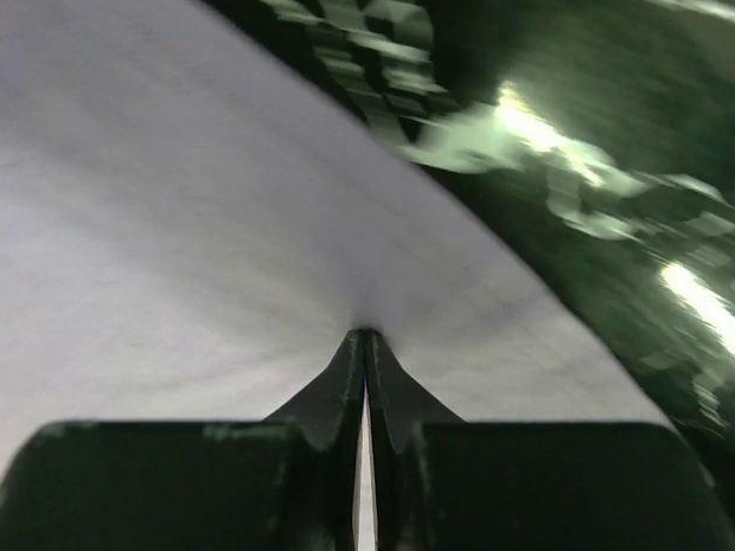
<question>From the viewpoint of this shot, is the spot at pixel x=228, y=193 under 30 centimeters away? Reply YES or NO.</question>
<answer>YES</answer>
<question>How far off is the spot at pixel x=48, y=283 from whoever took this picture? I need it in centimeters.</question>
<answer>15.3 centimeters</answer>
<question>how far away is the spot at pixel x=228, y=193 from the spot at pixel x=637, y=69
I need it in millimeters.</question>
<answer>103 millimeters</answer>
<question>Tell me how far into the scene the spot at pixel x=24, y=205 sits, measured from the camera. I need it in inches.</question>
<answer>5.4 inches</answer>
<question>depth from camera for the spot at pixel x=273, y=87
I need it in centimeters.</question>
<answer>11.0 centimeters</answer>
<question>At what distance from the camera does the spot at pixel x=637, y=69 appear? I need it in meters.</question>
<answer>0.100 meters</answer>
